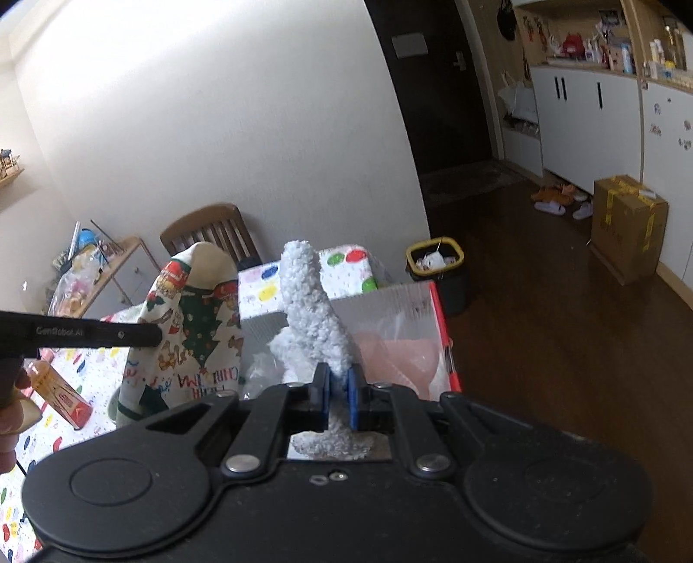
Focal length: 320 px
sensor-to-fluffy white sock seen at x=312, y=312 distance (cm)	13.3
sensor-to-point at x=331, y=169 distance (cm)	121.1
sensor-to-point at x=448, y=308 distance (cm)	132.8
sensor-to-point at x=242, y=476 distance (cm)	5.2
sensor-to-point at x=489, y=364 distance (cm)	112.1
